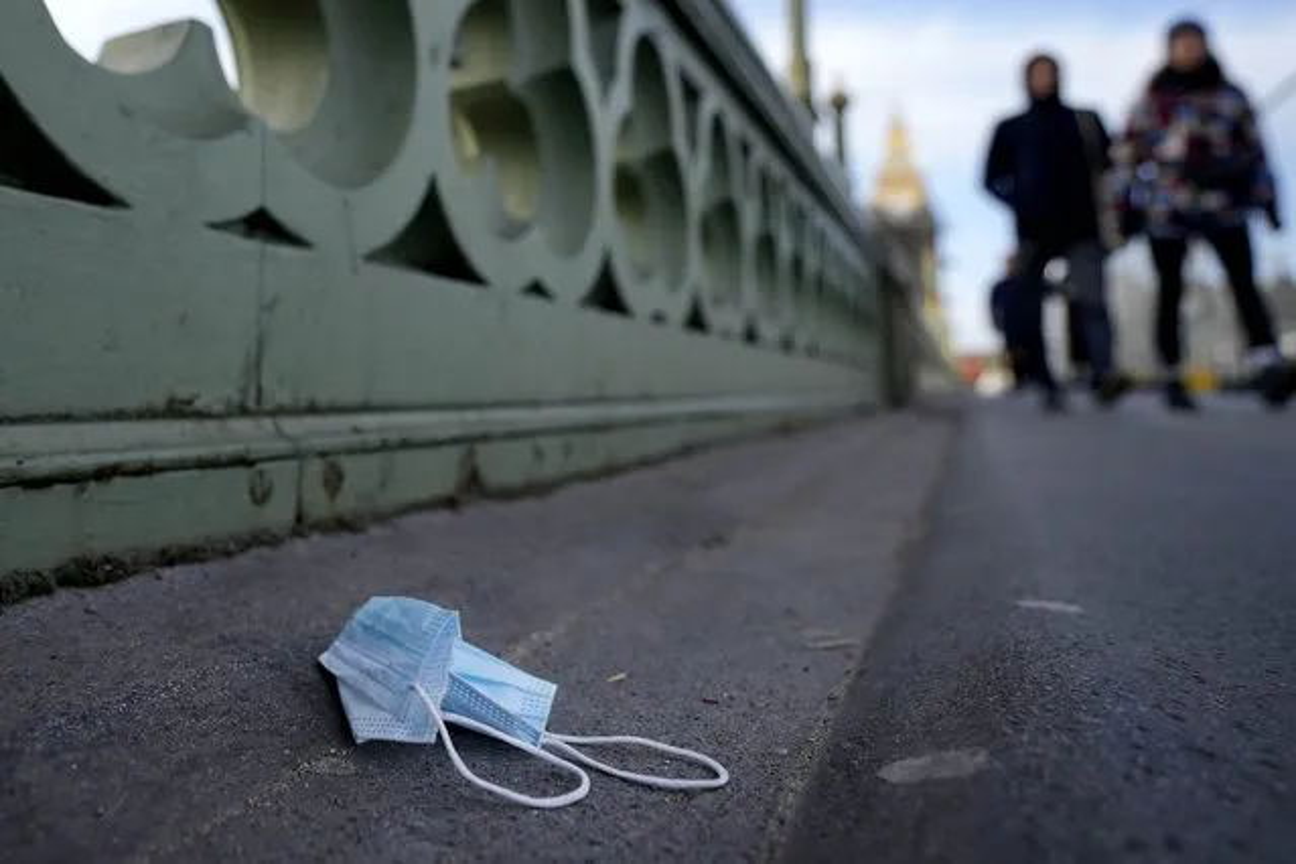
> What's the depth of the circular cutout in balustrade located at (652, 177) in this frame?
(A) 2.4 meters (B) 4.2 meters
(A)
